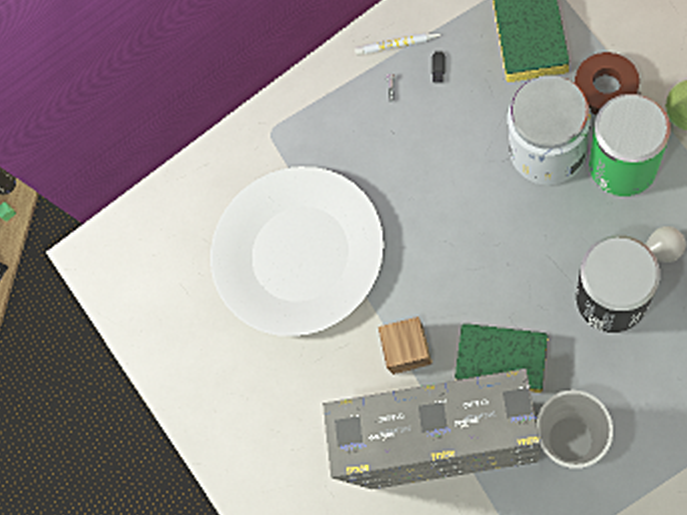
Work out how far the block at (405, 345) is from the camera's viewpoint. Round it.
Around 96cm.
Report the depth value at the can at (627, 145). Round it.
I'd estimate 90cm.
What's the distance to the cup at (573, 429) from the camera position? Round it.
Somewhere near 94cm.
